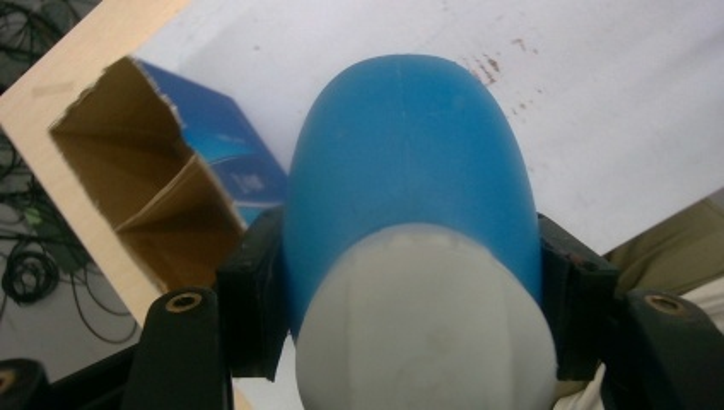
Is it the spot at pixel column 248, row 21 or the spot at pixel column 256, row 363 that's closer to the camera? -> the spot at pixel column 256, row 363
depth from camera for the spot at pixel column 480, row 24 -> around 15.6 inches
Distance of the spot at pixel column 338, row 130 from the lens? -> around 3.1 inches
the spot at pixel column 548, row 48 further from lens than the spot at pixel column 625, row 340
(yes/no) -> yes
How long would a straight line from the spot at pixel column 256, row 363 to the spot at pixel column 625, row 340 be? -> around 2.7 inches
Please verify whether the lens is less than 23 inches from the spot at pixel column 646, row 205. (yes/no) -> yes
